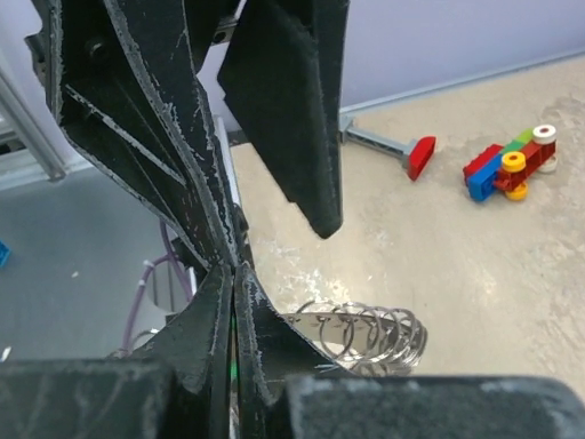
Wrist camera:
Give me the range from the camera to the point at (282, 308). 25.4in.
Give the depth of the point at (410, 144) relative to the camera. 29.4in.
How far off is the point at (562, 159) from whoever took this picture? 28.7in.
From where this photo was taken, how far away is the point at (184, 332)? 3.6in.
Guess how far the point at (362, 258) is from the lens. 26.5in.
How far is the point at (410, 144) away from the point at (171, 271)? 15.4in.
